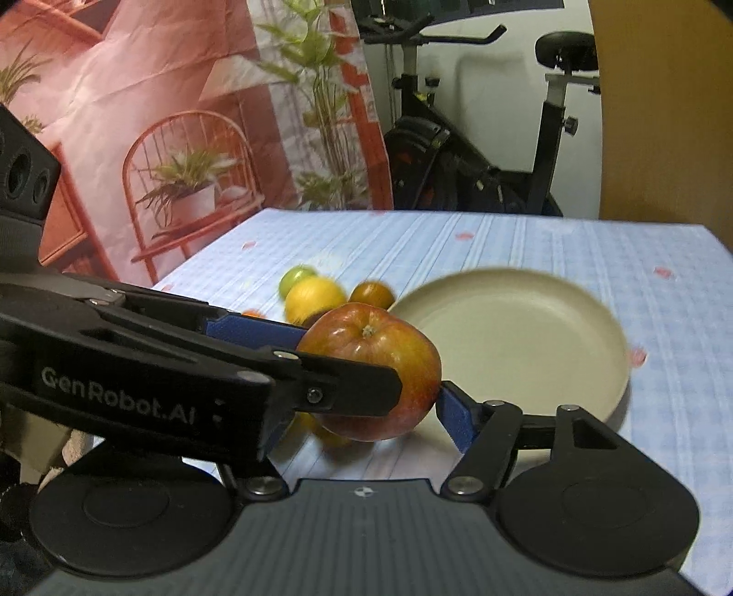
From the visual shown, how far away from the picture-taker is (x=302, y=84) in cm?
92.3

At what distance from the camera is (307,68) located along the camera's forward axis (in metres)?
0.906

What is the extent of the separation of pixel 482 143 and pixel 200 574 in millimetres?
1496

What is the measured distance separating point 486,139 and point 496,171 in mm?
505

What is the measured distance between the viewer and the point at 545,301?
273 millimetres

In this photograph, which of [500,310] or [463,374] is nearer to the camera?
[463,374]

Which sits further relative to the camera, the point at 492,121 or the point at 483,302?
the point at 492,121

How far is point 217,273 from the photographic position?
1.607 ft

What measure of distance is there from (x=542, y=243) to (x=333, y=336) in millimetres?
352

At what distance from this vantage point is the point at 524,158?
1135mm

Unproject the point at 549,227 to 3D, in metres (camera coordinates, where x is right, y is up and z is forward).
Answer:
(0.252, 0.102, 0.410)

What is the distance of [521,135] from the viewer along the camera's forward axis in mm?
1091

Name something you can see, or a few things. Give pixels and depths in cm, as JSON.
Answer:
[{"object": "plate", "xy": [518, 339], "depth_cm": 25.3}]

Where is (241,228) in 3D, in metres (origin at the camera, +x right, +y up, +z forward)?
(-0.249, 0.151, 0.652)

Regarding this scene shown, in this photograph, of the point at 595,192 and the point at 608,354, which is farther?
the point at 595,192

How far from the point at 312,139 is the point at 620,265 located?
98.5cm

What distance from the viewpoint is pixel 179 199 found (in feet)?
2.812

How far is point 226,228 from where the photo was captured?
983 mm
